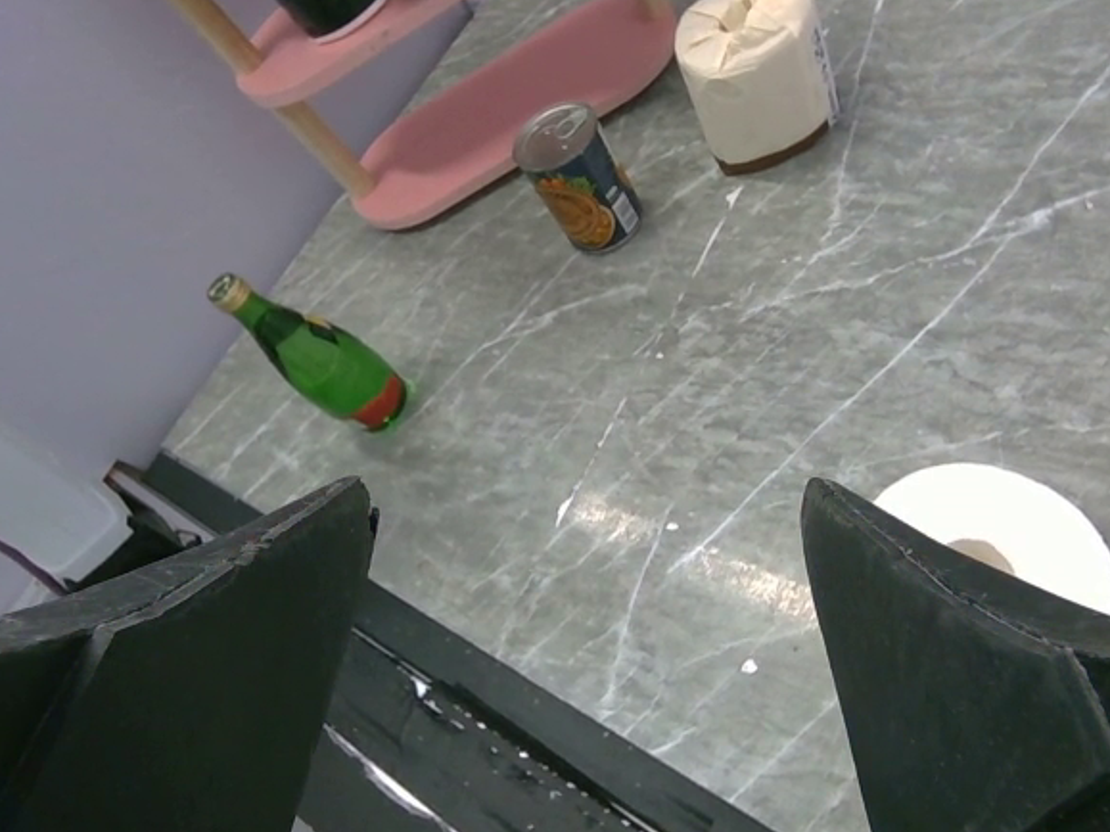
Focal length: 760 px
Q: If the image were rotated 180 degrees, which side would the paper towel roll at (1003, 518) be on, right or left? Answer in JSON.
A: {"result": "left"}
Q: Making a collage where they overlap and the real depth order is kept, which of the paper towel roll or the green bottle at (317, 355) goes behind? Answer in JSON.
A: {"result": "the green bottle"}
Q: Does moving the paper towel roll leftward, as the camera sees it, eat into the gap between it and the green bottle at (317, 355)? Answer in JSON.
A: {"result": "yes"}
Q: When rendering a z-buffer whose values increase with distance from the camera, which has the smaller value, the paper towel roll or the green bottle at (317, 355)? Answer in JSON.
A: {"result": "the paper towel roll"}
